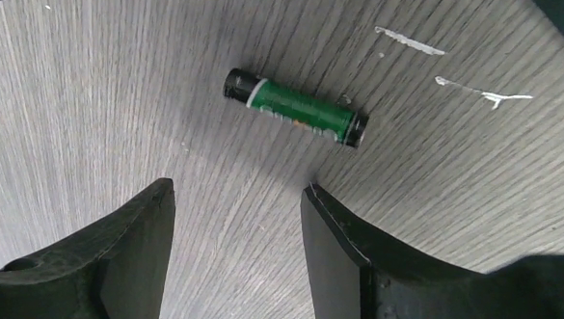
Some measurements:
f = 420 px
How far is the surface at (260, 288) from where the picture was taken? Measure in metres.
Around 0.220 m.

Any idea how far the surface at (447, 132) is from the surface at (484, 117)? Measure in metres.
Roughly 0.010 m.

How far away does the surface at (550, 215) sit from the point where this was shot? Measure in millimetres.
118 mm or so.

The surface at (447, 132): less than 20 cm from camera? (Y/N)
Y.

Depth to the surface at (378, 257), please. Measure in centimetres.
About 8.4 cm.

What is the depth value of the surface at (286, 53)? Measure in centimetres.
Somewhere near 11.7 cm.

